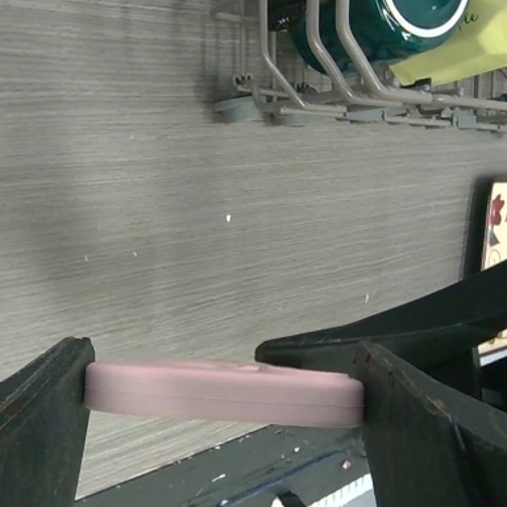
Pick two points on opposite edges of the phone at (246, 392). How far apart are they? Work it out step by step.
True size ≈ 6.9 cm
Opposite edges: (86, 382), (362, 400)
Apparent size = √((362 - 86)² + (400 - 382)²) = 277 px
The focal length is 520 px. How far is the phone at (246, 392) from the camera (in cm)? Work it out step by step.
Distance = focal length · true size / apparent size = 520 · 6.9 / 277 = 13.0 cm
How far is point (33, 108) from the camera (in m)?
0.302
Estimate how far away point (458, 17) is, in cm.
30.5
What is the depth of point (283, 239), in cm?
43.2
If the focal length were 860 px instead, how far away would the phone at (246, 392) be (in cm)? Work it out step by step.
Distance = focal length · true size / apparent size = 860 · 6.9 / 277 = 21.4 cm
